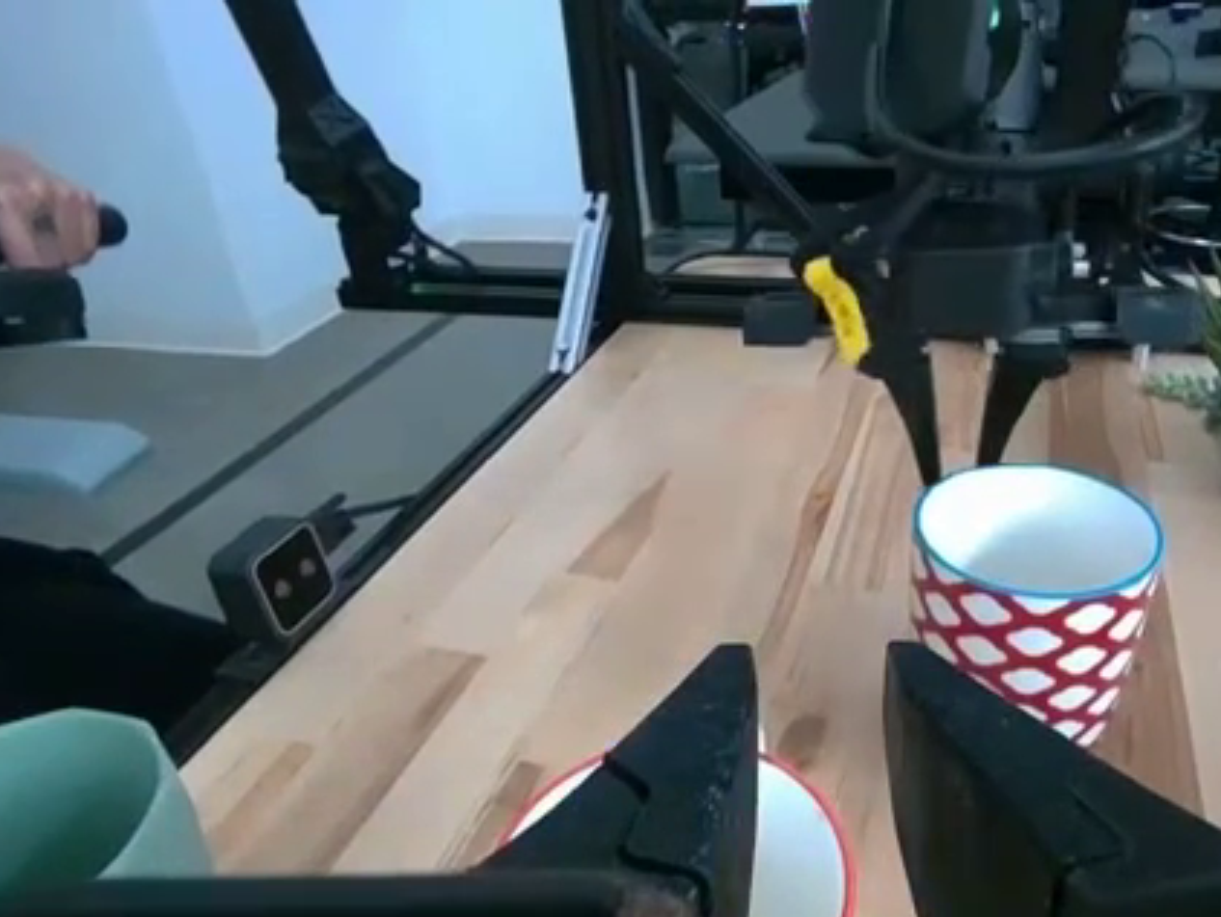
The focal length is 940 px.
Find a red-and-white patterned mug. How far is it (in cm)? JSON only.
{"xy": [1040, 539], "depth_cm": 35.1}
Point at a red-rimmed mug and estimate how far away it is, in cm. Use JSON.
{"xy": [800, 915], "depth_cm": 20.4}
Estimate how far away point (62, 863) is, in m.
0.28
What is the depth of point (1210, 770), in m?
0.36
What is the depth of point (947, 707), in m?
0.09
